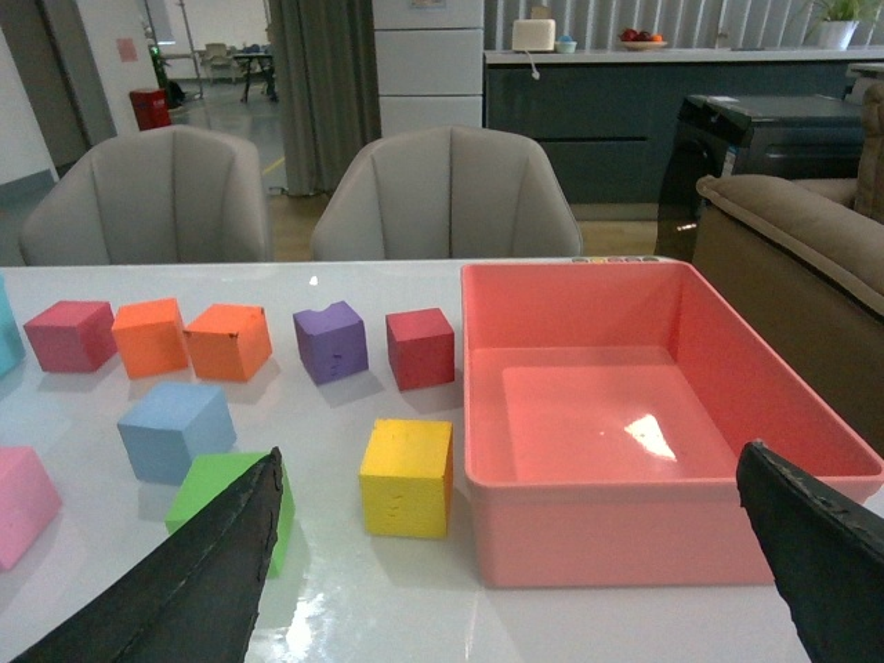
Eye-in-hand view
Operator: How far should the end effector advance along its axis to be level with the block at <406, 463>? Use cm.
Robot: Something like 21.6 centimetres.
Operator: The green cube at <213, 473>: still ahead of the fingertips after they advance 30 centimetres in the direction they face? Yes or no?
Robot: no
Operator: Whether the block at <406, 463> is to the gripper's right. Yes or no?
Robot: no
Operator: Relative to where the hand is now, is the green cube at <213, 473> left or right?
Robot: The answer is left.
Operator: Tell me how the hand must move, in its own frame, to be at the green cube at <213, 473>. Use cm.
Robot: It's 16.7 centimetres left, 20.0 centimetres down and 20.4 centimetres forward in the gripper's frame.
